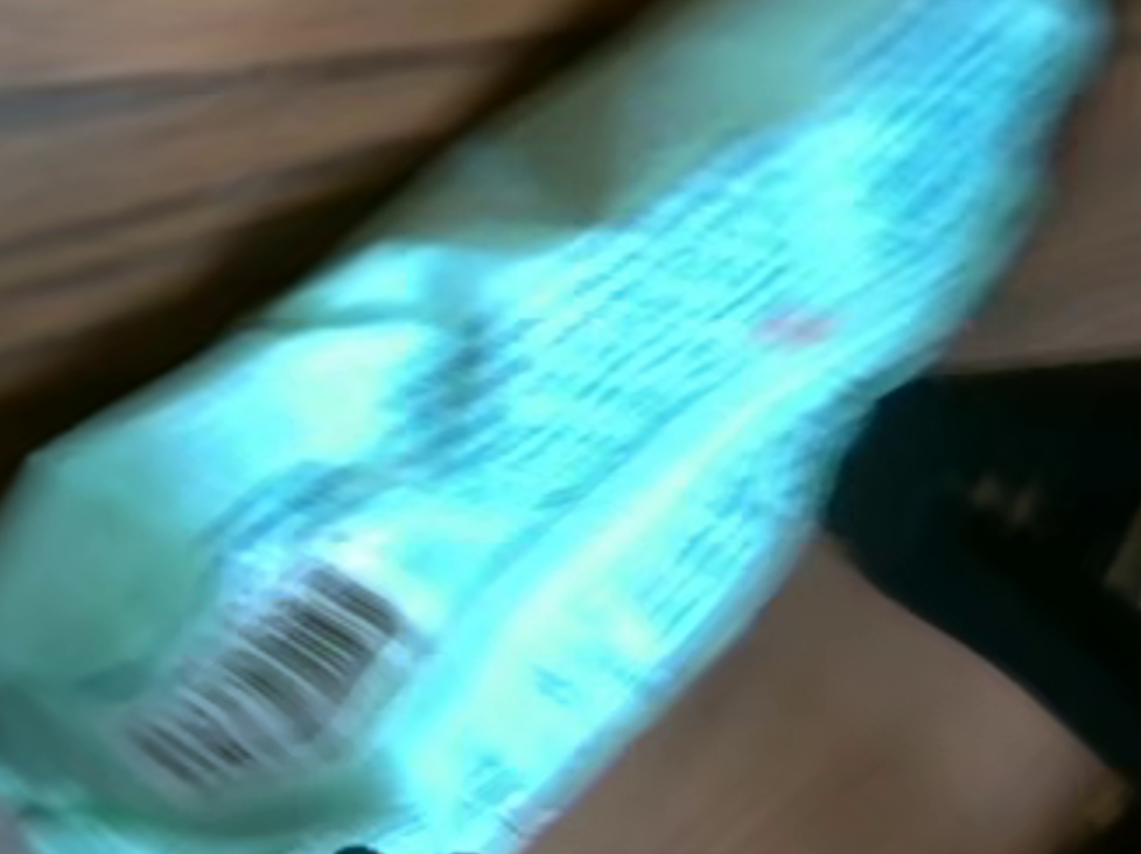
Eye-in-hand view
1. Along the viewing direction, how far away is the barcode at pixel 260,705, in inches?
3.6 in
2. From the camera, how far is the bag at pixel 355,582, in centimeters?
9.1 cm
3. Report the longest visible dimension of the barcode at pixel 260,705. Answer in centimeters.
2.2 cm
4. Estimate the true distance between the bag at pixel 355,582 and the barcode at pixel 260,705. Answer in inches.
0.5 in
